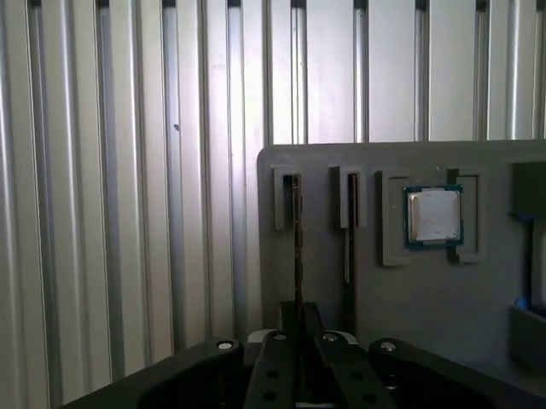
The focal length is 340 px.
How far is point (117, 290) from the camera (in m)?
0.212
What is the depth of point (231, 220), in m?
0.212
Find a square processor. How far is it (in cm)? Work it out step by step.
Position in the image: (432, 221)
Opposite edges: (432, 187), (434, 246)
Size in the image = √((434 − 432)² + (246 − 187)²) = 59 px
Real size ≈ 3.5 cm
Distance from the camera = focal length × real size ÷ size in the image = 340 × 3.5 ÷ 59 = 20.2 cm
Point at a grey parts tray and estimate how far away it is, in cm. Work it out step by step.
Position in the image: (442, 297)
Opposite edges: (262, 267), (526, 267)
Size in the image = 526 − 262 = 264 px
Real size ≈ 17.0 cm
Distance from the camera = focal length × real size ÷ size in the image = 340 × 17.0 ÷ 264 = 21.9 cm
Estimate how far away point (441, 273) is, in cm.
21.3
